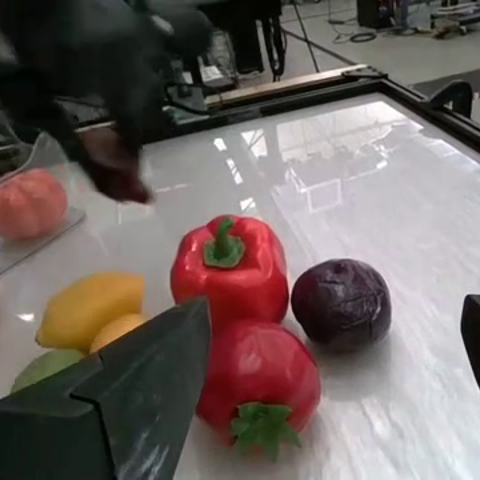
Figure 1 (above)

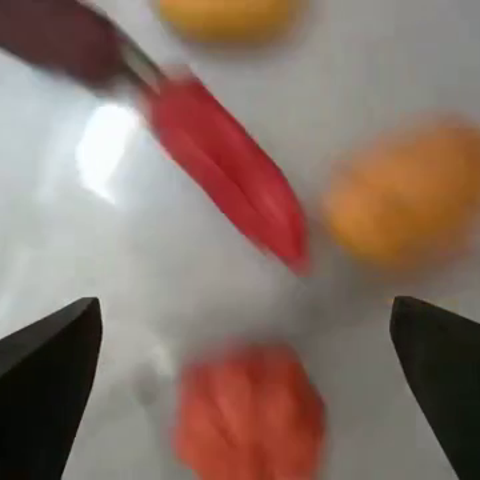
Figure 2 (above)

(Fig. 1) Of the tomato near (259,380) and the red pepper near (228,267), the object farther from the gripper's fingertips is the red pepper.
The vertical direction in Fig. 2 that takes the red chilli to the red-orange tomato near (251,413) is down.
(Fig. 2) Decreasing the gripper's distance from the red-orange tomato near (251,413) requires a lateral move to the right.
